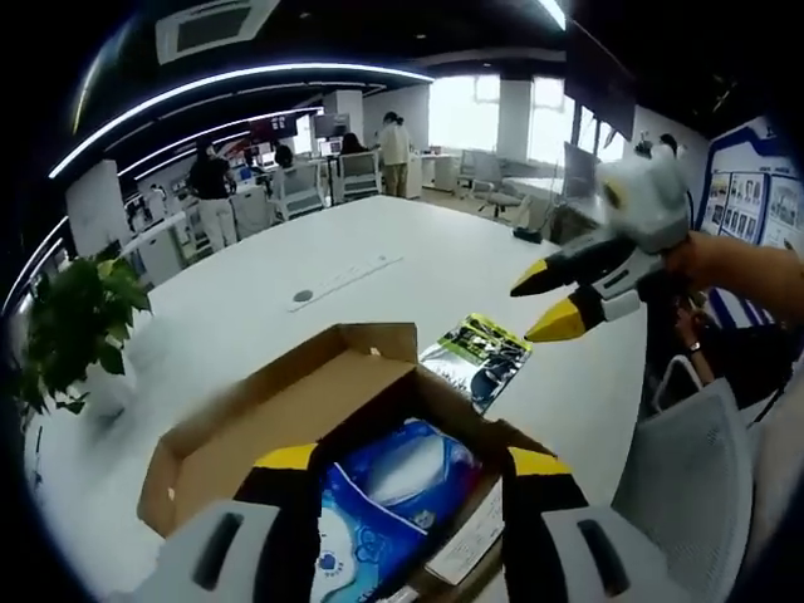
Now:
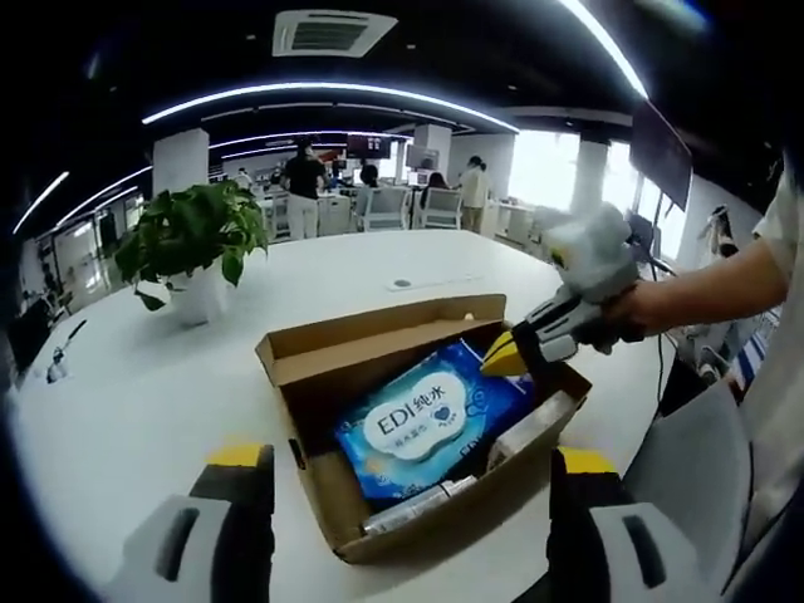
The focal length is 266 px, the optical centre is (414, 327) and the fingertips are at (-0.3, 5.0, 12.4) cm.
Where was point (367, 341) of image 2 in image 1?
[264, 411]
